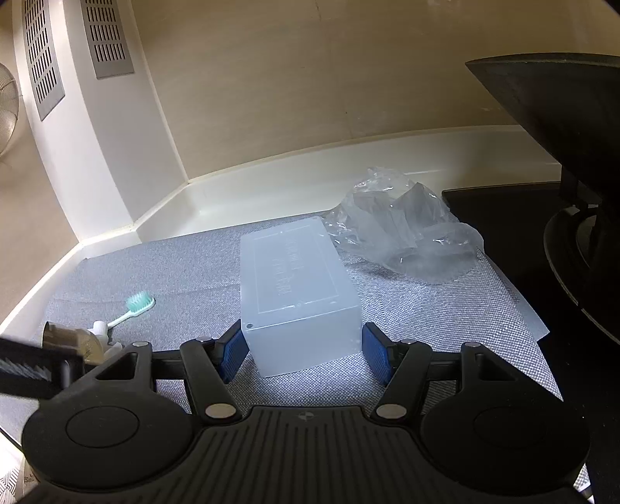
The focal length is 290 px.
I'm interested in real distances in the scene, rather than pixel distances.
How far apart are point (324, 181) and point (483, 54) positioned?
295mm

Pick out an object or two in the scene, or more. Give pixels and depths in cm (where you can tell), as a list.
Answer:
- frosted plastic box (297, 287): 13.6 cm
- crumpled clear plastic bag (403, 232)
- dark pan (561, 116)
- toothbrush (135, 306): 23.4 cm

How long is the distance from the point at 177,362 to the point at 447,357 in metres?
0.090

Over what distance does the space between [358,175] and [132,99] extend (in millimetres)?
342

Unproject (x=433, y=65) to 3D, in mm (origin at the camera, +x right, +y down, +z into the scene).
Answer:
(159, -248, 287)

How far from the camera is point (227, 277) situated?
23.9 centimetres

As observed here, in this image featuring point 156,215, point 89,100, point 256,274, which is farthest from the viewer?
point 156,215

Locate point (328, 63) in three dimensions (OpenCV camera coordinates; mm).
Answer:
(24, -249, 309)

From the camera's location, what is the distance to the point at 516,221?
0.207 meters

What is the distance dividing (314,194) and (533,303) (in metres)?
0.311

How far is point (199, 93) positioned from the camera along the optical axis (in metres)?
0.349

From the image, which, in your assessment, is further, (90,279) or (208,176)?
(208,176)

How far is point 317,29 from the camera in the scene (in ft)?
0.931

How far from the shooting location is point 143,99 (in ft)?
1.083

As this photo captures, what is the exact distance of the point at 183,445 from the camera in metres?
0.043

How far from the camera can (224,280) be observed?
0.775 ft

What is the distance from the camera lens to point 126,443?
39 millimetres

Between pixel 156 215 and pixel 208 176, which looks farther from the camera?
pixel 208 176
